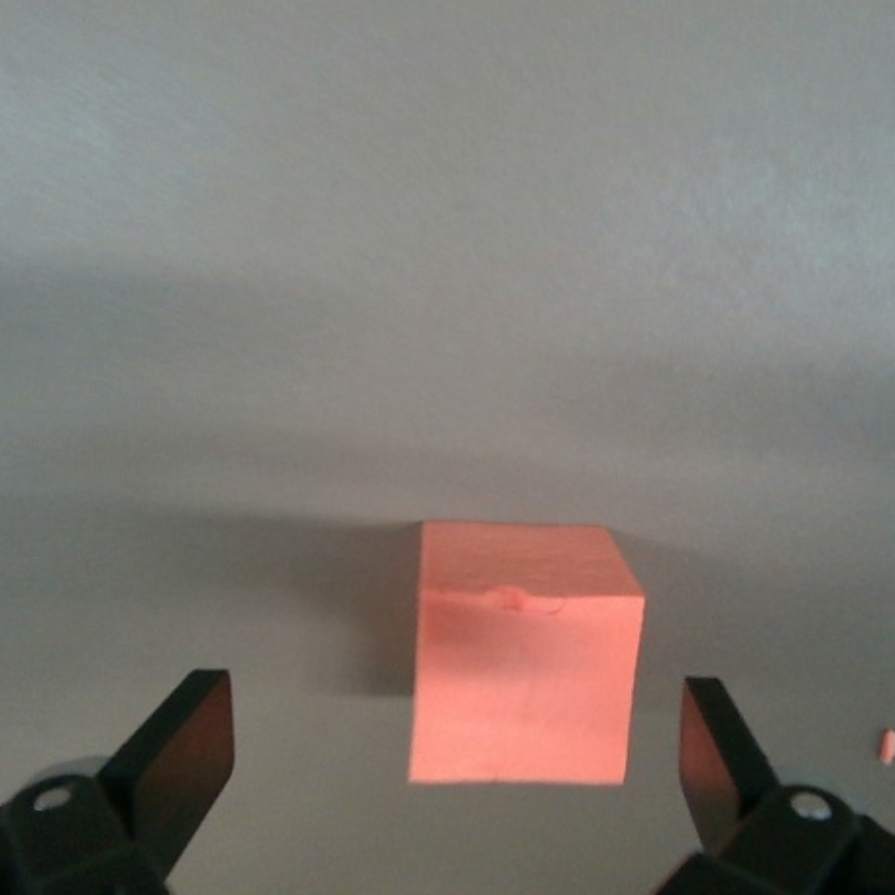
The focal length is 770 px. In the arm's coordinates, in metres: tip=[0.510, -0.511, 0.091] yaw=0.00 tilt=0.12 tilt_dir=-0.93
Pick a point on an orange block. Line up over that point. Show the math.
Orange block: pixel (532, 608)
Spot straight below the gripper: (456, 637)
Offset right in the picture ≈ 0.021 m
Offset up in the picture ≈ 0.007 m
Picture right, in the arm's axes = (cos(yaw), sin(yaw)) = (cos(0.00), sin(0.00)) = (1.000, 0.000)
Picture up, in the arm's axes = (-sin(yaw), cos(yaw)) = (0.000, 1.000)
Move = offset right · picture right + offset up · picture up = 0.021 · (1.000, 0.000) + 0.007 · (0.000, 1.000) = (0.021, 0.007) m
Goal = tip + move = (0.510, -0.511) + (0.021, 0.007) = (0.531, -0.504) m
Distance to move = √(0.021² + 0.007²) = 0.022 m
Lined up to begin with (within 0.02 m)? 0.022 ≥ 0.02, so no
